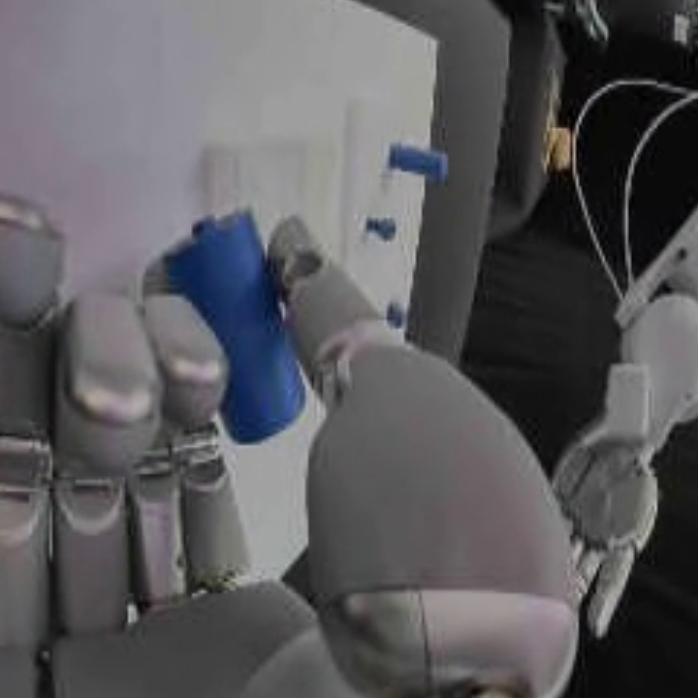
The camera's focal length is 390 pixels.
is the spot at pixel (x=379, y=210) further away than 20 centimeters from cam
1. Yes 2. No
1
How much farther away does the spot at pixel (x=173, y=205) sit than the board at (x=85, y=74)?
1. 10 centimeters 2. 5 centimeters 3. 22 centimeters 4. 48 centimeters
2
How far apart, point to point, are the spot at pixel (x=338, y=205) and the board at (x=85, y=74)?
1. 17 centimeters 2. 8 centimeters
1
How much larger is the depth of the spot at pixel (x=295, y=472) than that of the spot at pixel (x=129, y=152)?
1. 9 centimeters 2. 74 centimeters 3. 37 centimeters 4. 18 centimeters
4
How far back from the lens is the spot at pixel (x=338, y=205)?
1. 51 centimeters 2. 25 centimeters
2
